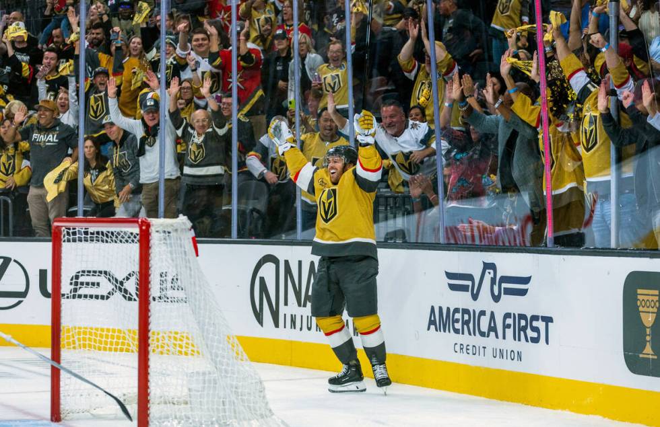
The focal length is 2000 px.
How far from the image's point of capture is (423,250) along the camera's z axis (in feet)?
39.9

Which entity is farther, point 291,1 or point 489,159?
point 291,1

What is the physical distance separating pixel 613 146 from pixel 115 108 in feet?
27.0

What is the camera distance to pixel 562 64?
1130 cm

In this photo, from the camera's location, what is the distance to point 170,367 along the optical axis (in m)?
9.77

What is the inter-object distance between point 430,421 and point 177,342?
131cm

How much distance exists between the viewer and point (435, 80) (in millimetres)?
13219

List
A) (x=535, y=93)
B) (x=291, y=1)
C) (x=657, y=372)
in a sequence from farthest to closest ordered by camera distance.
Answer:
(x=291, y=1), (x=535, y=93), (x=657, y=372)

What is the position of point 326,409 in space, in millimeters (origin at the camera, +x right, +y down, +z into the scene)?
(-16, 1055, 10773)

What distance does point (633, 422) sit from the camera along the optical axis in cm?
941

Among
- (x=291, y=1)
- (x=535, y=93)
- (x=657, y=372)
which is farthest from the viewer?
(x=291, y=1)

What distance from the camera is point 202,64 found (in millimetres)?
16516

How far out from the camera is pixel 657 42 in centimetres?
995

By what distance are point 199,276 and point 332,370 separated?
3.95 meters

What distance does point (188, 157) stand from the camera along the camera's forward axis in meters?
16.4

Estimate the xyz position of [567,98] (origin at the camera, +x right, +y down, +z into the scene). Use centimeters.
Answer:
(135, -65, 1136)

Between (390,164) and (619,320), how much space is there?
13.9 ft

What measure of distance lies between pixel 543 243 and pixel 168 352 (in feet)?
7.89

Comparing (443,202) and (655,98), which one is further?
(443,202)

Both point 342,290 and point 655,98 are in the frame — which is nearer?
point 655,98

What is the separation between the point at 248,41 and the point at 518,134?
4.20m

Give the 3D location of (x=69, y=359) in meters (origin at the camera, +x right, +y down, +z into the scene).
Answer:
(-1.45, 0.81, 11.15)

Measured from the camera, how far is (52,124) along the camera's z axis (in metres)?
18.2
